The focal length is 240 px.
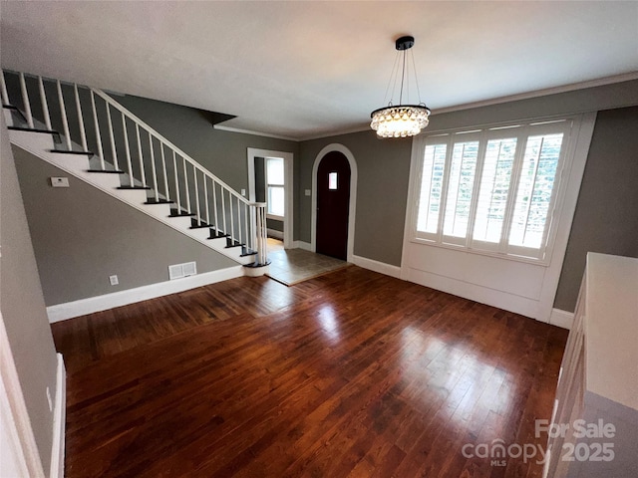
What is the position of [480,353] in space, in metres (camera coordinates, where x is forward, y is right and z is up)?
(2.29, 1.51, -1.07)

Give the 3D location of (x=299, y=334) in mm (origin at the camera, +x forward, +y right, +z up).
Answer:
(2496, -198, -970)

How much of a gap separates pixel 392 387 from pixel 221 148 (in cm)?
433

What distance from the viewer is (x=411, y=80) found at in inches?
88.8

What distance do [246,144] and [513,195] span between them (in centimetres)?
423

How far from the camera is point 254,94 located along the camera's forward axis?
267 centimetres

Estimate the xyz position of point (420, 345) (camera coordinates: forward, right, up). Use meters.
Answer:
(2.37, 0.98, -1.03)

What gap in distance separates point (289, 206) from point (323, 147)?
148cm

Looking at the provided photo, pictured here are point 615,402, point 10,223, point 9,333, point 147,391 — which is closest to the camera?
point 615,402

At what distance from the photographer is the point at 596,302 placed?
0.94 metres

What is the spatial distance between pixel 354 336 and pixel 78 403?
7.09 ft

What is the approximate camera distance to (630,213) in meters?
2.29

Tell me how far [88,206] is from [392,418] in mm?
3512

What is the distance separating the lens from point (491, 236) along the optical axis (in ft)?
10.1

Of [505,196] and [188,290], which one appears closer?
[505,196]

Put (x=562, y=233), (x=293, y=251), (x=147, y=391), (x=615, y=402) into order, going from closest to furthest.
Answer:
(x=615, y=402) → (x=147, y=391) → (x=562, y=233) → (x=293, y=251)

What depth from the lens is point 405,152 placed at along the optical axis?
374 centimetres

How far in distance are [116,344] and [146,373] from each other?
2.10 feet

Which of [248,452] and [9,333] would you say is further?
[248,452]

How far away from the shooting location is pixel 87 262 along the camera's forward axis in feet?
8.92

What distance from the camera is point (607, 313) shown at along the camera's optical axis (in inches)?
33.9

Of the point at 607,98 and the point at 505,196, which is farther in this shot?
the point at 505,196

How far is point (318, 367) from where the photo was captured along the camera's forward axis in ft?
6.70
